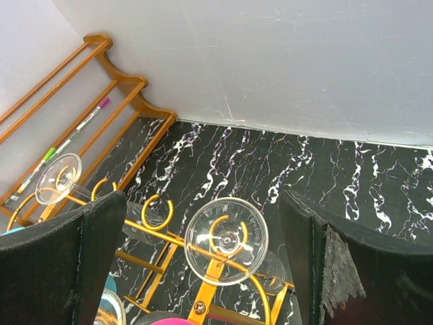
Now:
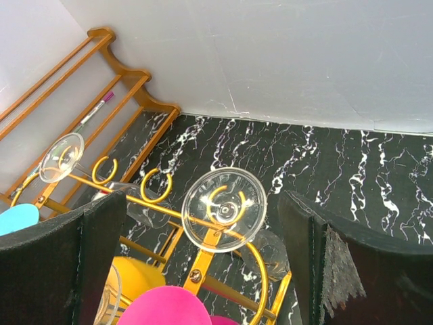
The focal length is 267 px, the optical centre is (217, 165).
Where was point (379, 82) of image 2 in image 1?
[374, 96]
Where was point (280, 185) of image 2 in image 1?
[276, 194]
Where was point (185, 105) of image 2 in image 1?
[181, 112]
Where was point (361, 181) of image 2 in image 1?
[355, 192]
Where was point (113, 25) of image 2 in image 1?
[110, 32]
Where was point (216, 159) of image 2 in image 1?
[212, 167]
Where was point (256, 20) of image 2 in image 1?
[253, 33]
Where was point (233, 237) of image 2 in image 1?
[236, 269]
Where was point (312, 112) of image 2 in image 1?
[308, 122]
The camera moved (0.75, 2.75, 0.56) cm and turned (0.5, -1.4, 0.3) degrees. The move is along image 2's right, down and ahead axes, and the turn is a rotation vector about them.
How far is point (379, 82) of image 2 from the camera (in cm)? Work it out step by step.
Same point in image 1: (374, 96)
Lens distortion: small
Corrected for the turn = (374, 96) rotated by (-0.5, 1.4, -0.3) degrees = (382, 97)
Parallax in y = 97 − 82 = 15 px
Pixels from centre = 97 − 165 = -68 px
Depth = (focal length × move down − pixels from centre × move ahead) ÷ parallax = (267 × 2.75 − (-68) × 0.56) ÷ 15 = (734.25 − (-38.08)) ÷ 15 = 772.33 ÷ 15 = 51.5 cm
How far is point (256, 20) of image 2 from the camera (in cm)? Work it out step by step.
Same point in image 1: (253, 33)
Lens distortion: small
Corrected for the turn = (253, 33) rotated by (-0.5, 1.4, -0.3) degrees = (259, 35)
Parallax in y = 35 − 20 = 15 px
Pixels from centre = 35 − 165 = -130 px
Depth = (focal length × move down − pixels from centre × move ahead) ÷ parallax = (267 × 2.75 − (-130) × 0.56) ÷ 15 = (734.25 − (-72.8)) ÷ 15 = 807.05 ÷ 15 = 53.8 cm
